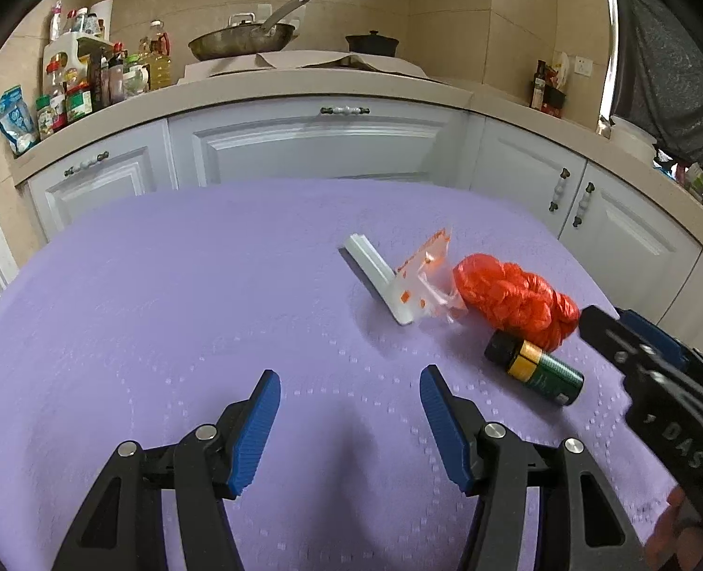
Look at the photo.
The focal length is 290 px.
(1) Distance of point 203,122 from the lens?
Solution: 18.5 in
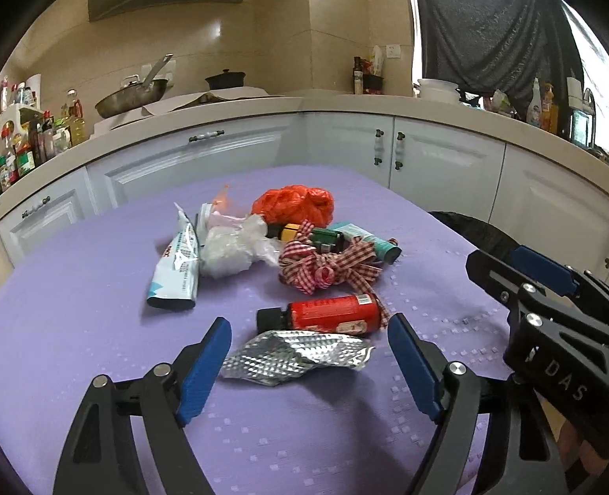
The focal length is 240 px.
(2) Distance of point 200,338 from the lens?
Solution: 5.4 in
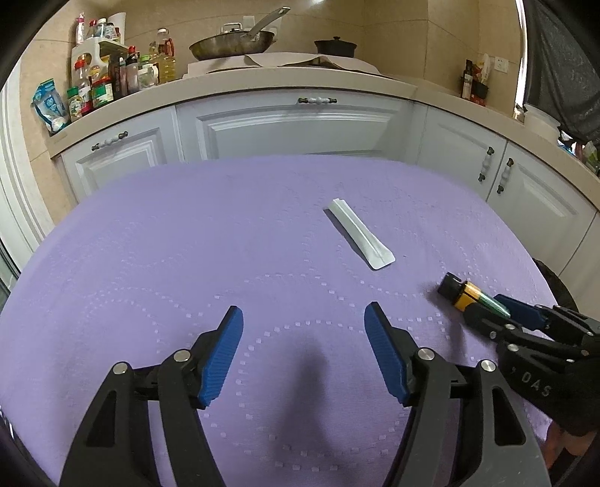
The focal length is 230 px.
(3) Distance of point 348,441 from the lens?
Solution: 3.6 in
